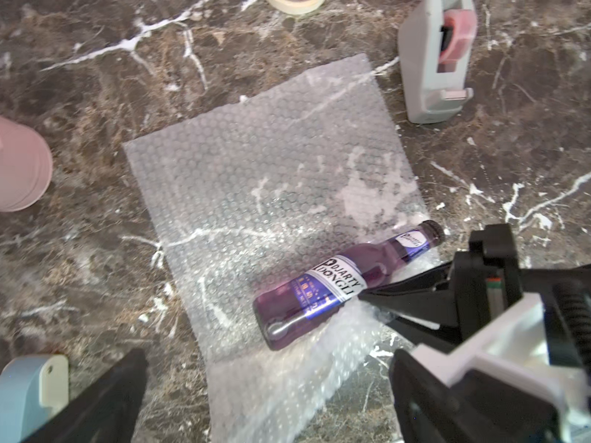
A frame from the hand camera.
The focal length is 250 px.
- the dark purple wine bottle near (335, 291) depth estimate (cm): 24.2
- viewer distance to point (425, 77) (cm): 29.3
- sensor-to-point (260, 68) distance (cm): 29.1
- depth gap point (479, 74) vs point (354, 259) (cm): 8.2
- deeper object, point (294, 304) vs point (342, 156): point (342, 156)
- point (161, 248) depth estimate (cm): 26.6
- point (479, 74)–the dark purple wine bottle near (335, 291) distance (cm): 31.9
